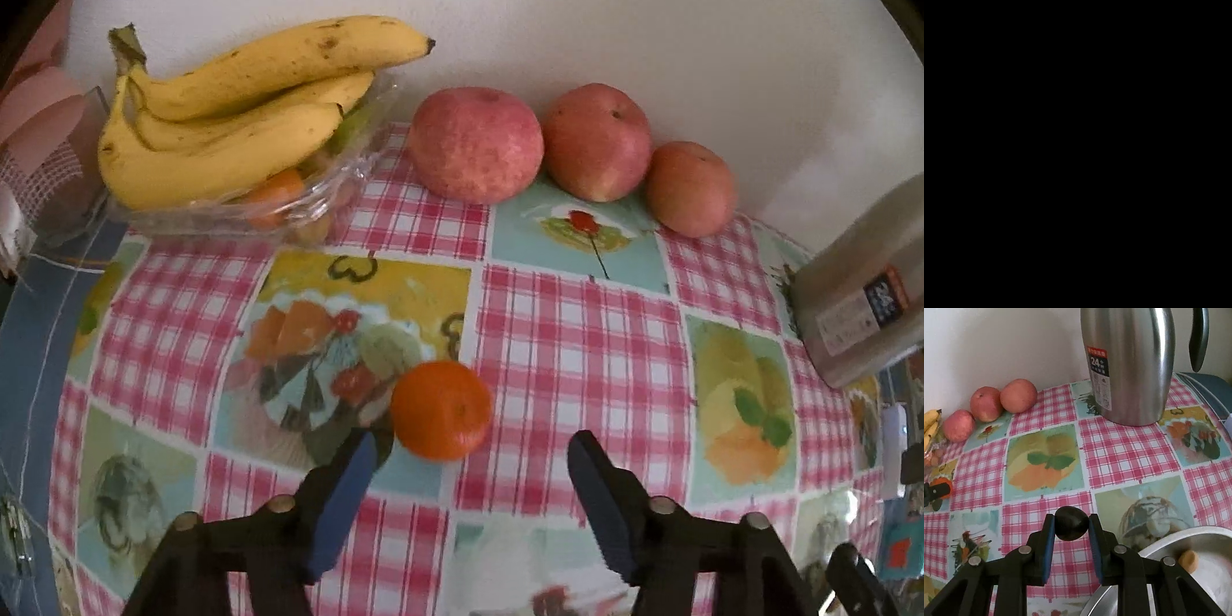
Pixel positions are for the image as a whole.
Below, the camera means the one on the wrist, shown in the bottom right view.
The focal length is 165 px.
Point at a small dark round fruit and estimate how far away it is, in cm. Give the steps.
Pixel: (1070, 530)
Edges: (1071, 506), (1071, 541)
Size in pixels = 541 - 506 = 35 px
Real size ≈ 2.6 cm
Distance = focal length × real size / size in pixels = 165 × 2.6 / 35 = 12.3 cm
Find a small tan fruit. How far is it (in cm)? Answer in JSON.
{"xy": [1188, 560], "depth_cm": 11.6}
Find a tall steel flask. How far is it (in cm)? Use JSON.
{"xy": [1127, 360], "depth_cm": 14.4}
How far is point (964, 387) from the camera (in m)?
0.276
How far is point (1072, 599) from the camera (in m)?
0.143
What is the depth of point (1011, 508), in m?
0.209
